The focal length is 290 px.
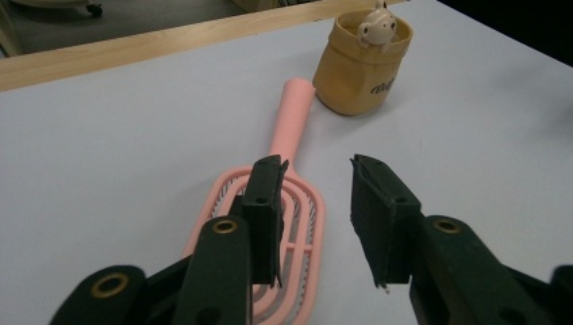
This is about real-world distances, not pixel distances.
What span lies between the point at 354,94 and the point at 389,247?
223 millimetres

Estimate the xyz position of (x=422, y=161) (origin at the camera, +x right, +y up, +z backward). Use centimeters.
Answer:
(12.6, 0.1, -27.2)

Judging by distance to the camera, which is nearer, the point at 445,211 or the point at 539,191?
the point at 445,211

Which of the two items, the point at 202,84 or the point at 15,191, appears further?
the point at 202,84

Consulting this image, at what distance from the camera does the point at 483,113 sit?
1.103 ft

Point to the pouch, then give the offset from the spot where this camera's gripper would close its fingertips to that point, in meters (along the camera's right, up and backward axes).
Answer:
(361, 64), offset (0.056, 0.094, -0.145)

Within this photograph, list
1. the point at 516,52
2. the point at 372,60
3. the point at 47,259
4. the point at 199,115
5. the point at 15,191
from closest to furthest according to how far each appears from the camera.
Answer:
the point at 47,259 < the point at 15,191 < the point at 372,60 < the point at 199,115 < the point at 516,52

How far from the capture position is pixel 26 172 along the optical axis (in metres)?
0.214

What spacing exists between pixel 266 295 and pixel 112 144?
0.182 meters

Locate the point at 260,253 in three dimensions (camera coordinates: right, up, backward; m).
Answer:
(-0.007, -0.025, -0.079)

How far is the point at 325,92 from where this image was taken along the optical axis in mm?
294

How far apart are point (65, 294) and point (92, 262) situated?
2.0cm

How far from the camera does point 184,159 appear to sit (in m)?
0.240

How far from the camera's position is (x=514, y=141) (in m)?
0.309

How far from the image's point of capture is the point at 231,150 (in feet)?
0.827

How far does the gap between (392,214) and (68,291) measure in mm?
189

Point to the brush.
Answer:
(284, 203)

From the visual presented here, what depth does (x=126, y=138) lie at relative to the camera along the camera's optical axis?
0.246 metres

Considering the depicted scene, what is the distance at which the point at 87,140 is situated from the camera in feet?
0.787
